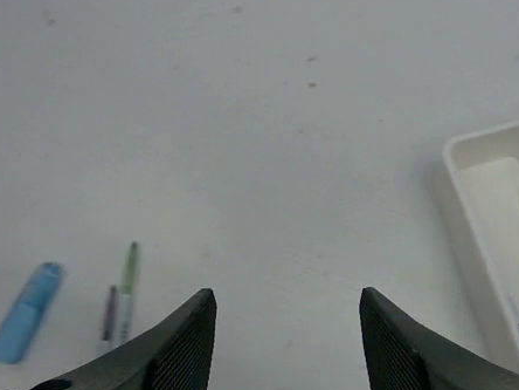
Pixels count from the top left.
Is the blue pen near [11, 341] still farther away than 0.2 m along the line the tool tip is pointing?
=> no
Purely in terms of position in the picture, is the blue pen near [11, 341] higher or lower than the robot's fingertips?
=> lower
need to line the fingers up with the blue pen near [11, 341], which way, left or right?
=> left
